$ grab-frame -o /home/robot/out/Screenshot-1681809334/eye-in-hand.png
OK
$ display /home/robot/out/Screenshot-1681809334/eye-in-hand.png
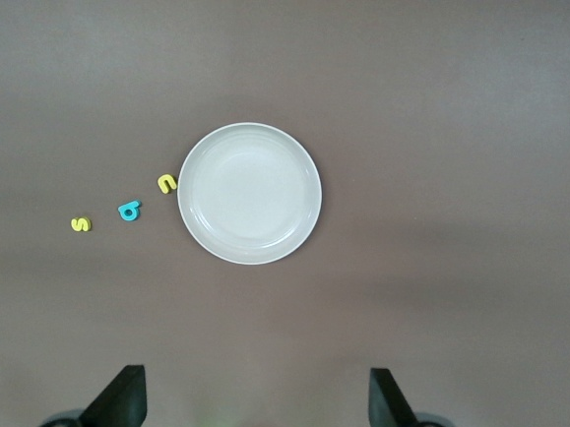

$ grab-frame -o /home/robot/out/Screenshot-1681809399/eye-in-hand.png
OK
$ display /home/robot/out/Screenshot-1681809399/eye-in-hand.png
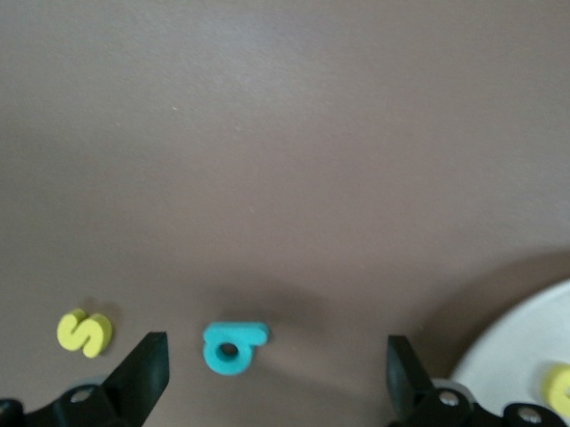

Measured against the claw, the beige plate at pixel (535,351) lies right.
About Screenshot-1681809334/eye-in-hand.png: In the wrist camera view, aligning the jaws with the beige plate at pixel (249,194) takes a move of 3.8 centimeters left and 7.7 centimeters up.
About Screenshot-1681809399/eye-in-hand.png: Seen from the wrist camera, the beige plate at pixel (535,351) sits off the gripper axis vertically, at 1.3 centimeters down.
